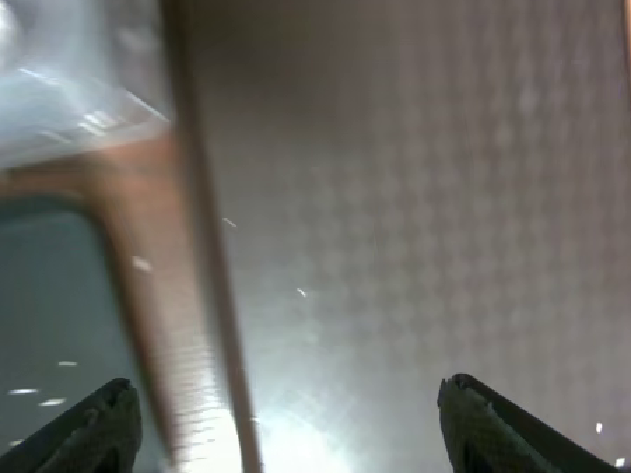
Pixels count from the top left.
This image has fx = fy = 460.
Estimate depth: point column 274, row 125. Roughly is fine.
0.23 m.
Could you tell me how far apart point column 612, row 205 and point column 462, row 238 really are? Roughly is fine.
0.10 m.
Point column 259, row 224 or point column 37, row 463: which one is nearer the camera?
Point column 37, row 463.
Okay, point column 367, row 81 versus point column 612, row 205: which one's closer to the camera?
Point column 367, row 81.
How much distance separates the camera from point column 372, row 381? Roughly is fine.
0.26 m.
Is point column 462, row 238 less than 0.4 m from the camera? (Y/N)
Y.
